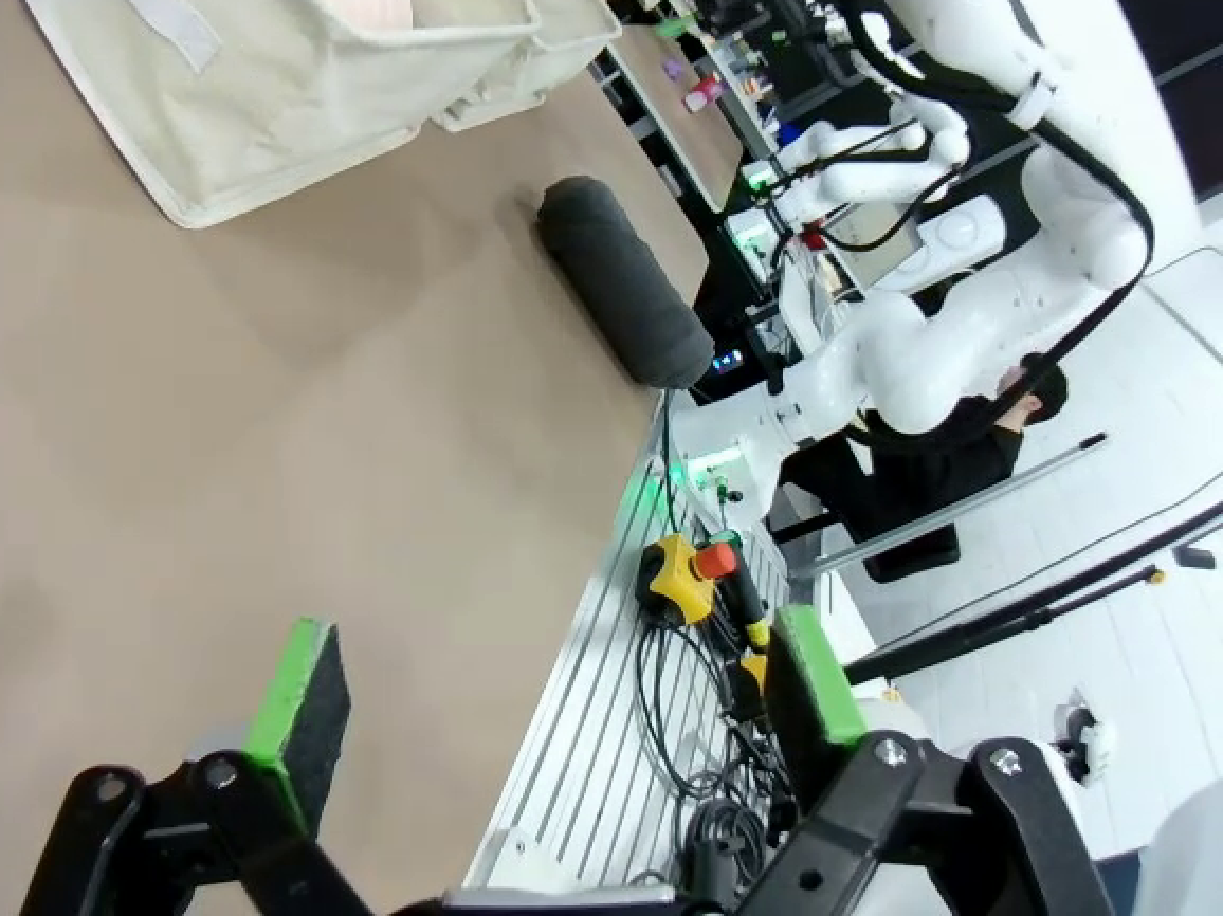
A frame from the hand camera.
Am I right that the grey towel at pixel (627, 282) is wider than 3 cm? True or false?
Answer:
true
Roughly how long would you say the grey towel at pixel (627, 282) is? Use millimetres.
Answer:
218 mm
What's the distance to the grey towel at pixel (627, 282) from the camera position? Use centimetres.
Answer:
64.7 cm
